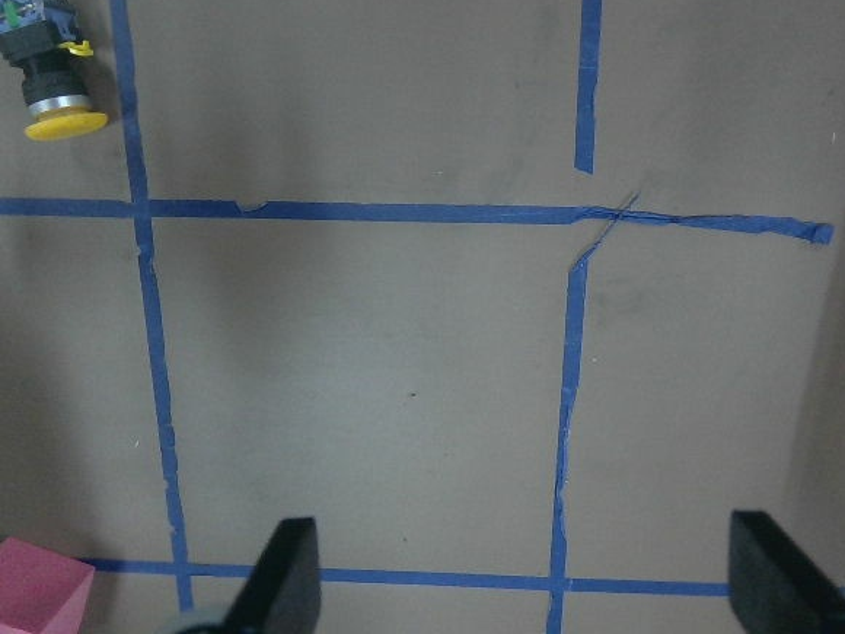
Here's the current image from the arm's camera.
The pink cube — how much sideways and how much up or down to line up? Answer: Approximately 27.5 centimetres left and 15.0 centimetres down.
how far till the fingertips are even with the pink cube Answer: The pink cube is 23.5 centimetres ahead.
